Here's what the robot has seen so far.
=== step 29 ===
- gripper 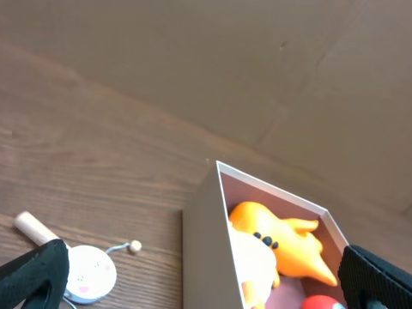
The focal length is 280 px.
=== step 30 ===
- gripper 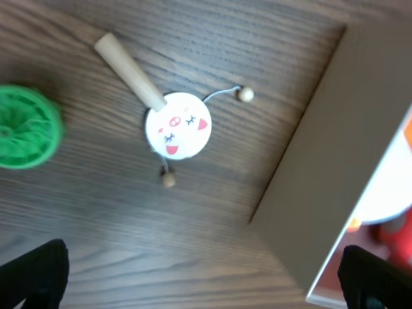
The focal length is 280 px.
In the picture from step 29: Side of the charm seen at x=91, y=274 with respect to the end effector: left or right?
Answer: left
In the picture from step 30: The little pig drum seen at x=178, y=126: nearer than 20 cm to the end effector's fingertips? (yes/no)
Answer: yes
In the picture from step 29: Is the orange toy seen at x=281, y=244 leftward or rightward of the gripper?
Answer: right
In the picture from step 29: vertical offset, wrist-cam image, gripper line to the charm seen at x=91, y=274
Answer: 12.4 cm down
